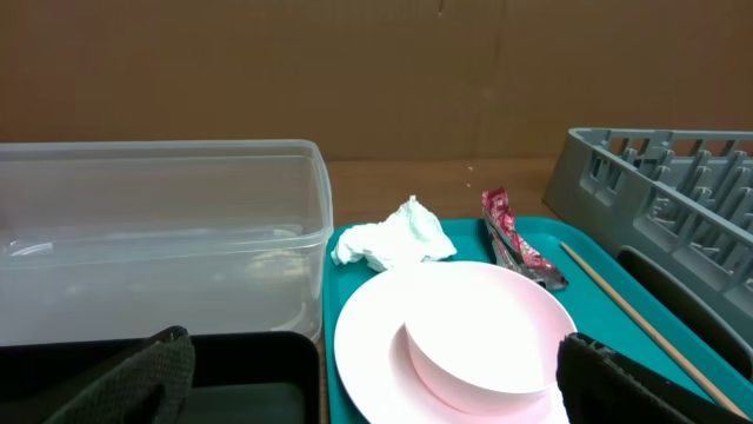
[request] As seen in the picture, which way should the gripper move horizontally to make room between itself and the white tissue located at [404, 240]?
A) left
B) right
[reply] A
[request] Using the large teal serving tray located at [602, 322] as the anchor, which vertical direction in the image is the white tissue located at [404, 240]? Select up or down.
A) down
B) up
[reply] B
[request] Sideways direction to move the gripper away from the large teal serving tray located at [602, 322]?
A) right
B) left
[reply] B
